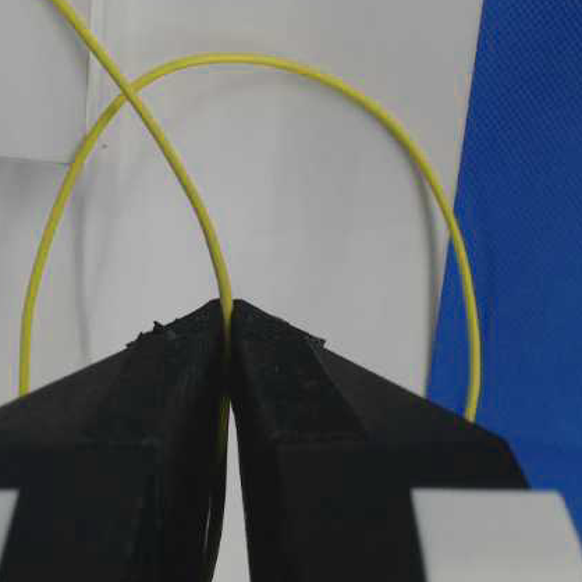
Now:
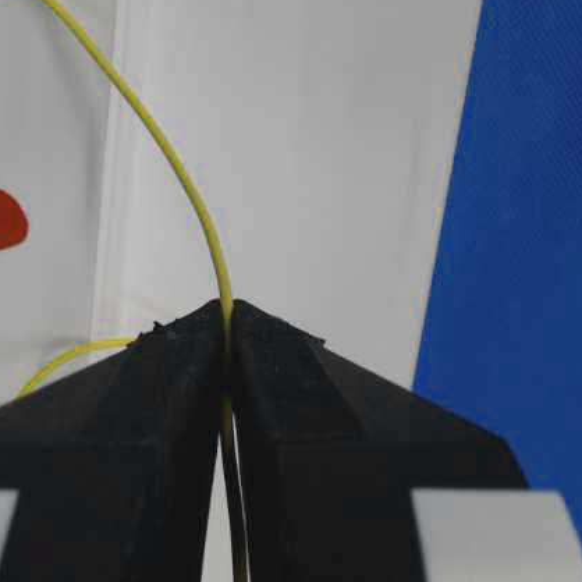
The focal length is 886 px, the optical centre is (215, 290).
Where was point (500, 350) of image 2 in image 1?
[550, 106]
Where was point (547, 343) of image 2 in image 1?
out of view
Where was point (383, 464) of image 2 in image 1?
on the gripper
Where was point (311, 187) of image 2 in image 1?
out of view
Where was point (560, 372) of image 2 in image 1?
out of view
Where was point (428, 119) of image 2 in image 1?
out of view
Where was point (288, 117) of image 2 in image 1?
out of view
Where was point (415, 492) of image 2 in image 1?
on the gripper
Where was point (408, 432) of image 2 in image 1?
on the gripper
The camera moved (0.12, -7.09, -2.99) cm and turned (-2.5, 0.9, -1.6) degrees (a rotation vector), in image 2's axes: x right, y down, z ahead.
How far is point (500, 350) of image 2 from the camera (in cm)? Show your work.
In image 1: (550, 106)
Lens distortion: small
With the camera's turn undone = (550, 106) rotated by (2.5, -0.9, 1.6) degrees = (543, 76)
Shift in y = 76 - 350 = -274 px
Pixels from centre = 76 - 290 = -214 px
Depth = (focal length * move down - pixels from centre * move ahead) / shift = (886 * (-7.09) - (-214) * (-2.99)) / (-274) = (-6281.74 - 639.86) / (-274) = -6921.6 / (-274) = 25.3 cm
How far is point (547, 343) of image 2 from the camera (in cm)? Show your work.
In image 1: out of view, so can't triangulate
Estimated depth ≈ 25.3 cm
